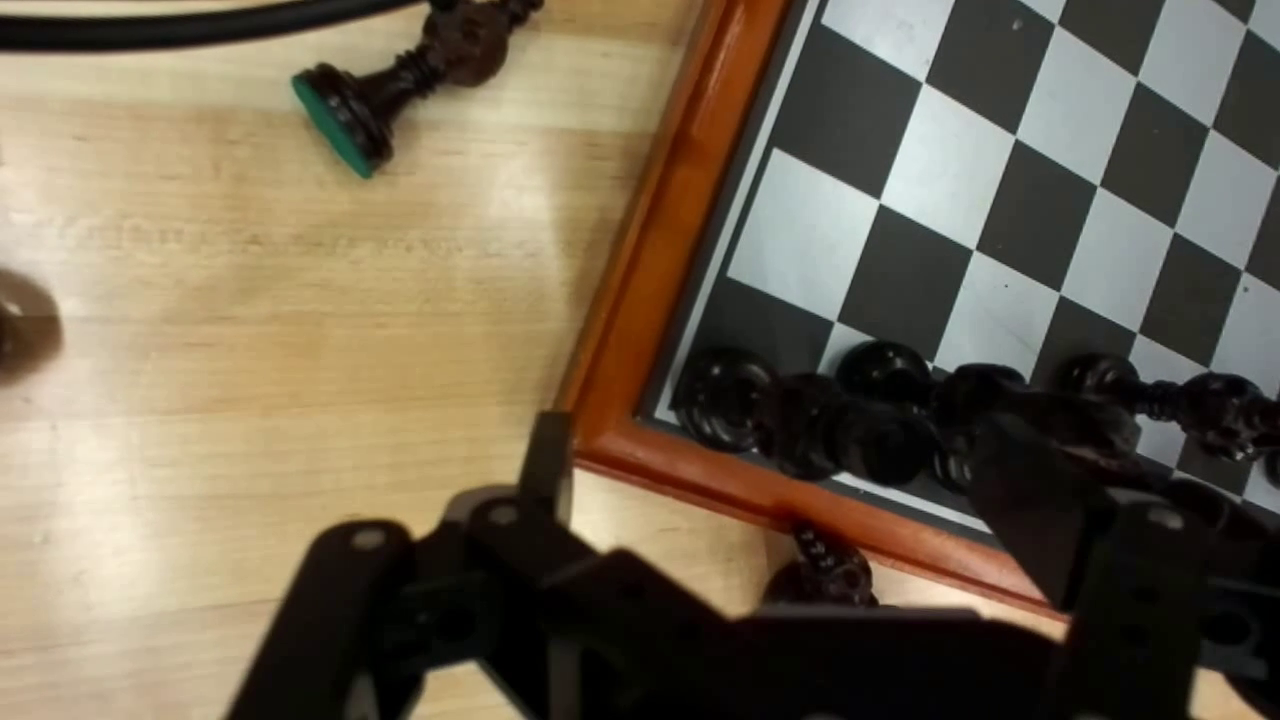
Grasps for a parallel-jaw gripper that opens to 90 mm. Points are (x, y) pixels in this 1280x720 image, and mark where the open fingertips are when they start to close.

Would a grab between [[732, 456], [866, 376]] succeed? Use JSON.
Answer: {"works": true}

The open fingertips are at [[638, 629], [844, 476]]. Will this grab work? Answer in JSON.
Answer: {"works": false, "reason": "finger_hits_object"}

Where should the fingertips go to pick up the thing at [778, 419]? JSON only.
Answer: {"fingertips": [[700, 503], [897, 352]]}

